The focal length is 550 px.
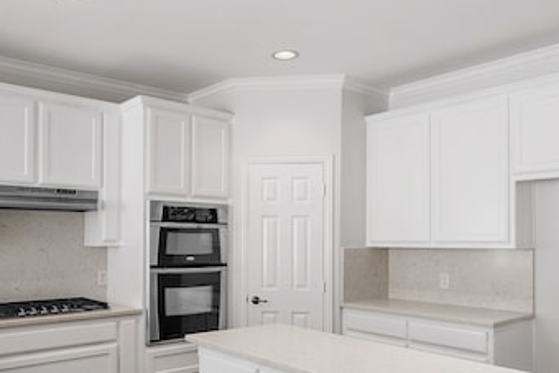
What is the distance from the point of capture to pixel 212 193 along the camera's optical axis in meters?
4.12

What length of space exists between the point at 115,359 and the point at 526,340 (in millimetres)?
2702

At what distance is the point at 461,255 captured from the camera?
4.12 metres

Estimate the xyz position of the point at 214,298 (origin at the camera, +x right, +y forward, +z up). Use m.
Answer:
(-0.49, 4.06, -0.85)

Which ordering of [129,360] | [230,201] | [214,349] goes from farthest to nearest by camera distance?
[230,201] > [129,360] > [214,349]

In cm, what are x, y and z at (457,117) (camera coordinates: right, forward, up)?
(121, 393, 46)

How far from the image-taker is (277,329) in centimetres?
274

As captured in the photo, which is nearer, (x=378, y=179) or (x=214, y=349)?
(x=214, y=349)

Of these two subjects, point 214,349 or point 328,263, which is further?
point 328,263

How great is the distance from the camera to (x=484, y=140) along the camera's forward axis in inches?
149

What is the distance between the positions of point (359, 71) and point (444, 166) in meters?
0.93

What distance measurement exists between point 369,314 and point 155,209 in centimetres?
172

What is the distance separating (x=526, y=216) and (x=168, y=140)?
8.07 feet

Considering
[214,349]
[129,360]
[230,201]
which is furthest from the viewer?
[230,201]

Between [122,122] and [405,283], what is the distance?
2528 mm

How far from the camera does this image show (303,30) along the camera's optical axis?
3.38m

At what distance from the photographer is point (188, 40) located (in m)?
3.48

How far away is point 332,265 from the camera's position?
13.6 ft

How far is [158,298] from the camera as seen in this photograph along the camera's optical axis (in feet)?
12.2

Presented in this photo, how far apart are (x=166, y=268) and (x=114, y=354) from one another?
26.8 inches

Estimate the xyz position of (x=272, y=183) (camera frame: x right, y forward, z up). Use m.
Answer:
(-0.06, 4.24, 0.02)

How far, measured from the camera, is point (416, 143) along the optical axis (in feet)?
13.6

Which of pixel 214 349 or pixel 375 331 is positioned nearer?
pixel 214 349
